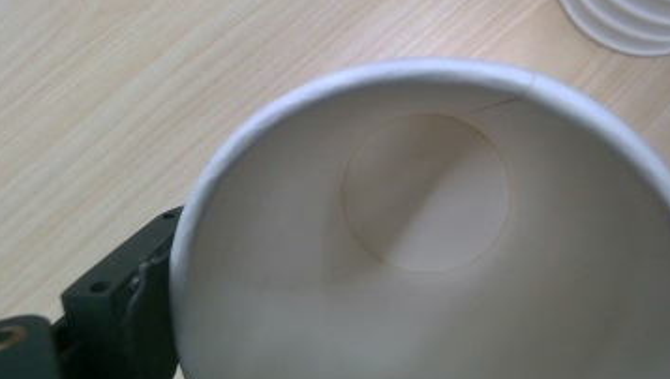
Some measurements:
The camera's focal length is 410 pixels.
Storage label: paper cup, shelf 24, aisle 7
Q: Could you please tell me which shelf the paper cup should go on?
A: The paper cup should go on shelf 24.
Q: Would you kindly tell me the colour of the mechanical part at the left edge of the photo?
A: The mechanical part at the left edge is black.
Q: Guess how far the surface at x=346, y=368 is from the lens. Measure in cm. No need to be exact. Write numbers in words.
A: nine centimetres
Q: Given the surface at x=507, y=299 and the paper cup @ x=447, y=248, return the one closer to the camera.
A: the surface at x=507, y=299
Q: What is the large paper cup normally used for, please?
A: Holding drinks
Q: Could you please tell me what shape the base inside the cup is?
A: Round, like a circle
